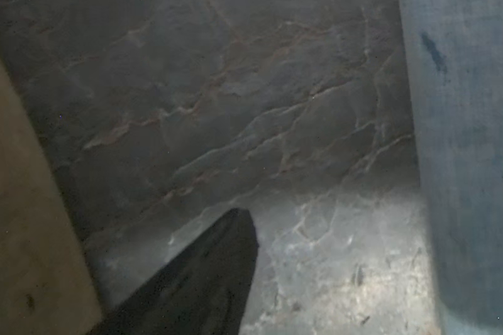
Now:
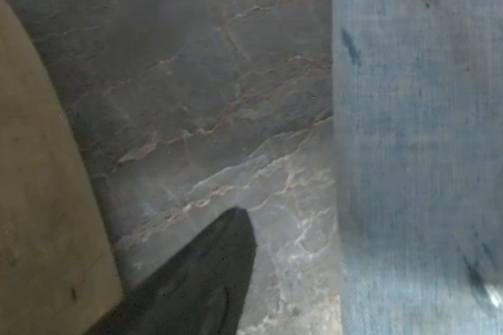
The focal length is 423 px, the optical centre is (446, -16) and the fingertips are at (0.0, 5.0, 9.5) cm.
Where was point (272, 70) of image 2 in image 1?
[260, 38]
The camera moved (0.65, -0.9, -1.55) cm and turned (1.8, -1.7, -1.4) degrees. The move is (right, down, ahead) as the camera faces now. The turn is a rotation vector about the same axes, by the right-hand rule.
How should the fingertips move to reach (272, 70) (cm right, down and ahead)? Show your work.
Match in image 1: (260, 38)
Lens distortion: small, but non-square pixels can throw off triangulation
Estimated depth ≈ 13.7 cm
Right of the camera ≈ -5.6 cm
Down from the camera ≈ 2.6 cm
Offset = (right, down, depth) − fingertips = (-5.6, 2.6, 13.7) − (0.0, 5.0, 9.5) = (-5.6, -2.4, 4.2) cm
Between the fingers? no
